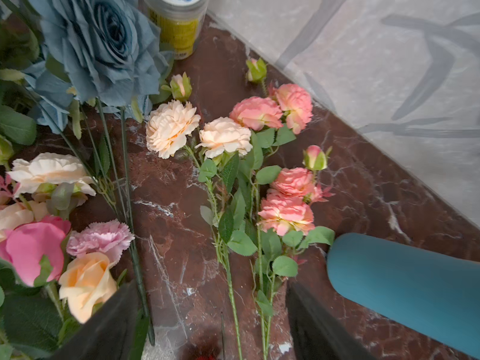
Input: If I crop the image to keep only what lies right of the gripper, will the blue rose near 101,38 still be in the crop?
[a] no [b] yes
Output: [a] no
Input: If they were exactly equal in size, which would fill less of the frame: the round sunflower-labelled jar near 177,15 or the blue rose near 101,38?
[a] the blue rose [b] the round sunflower-labelled jar
Output: [b] the round sunflower-labelled jar
Input: If the arm on the image's left takes whichever of the two is further left, which does it take, the blue rose near 101,38 or the round sunflower-labelled jar near 177,15?
[a] the blue rose [b] the round sunflower-labelled jar
Output: [a] the blue rose
Input: Judging sizes from this photo as if everything were the same distance away, would you underestimate or overestimate the size of the round sunflower-labelled jar near 177,15 relative to the blue rose near 101,38?
[a] overestimate [b] underestimate
Output: [b] underestimate
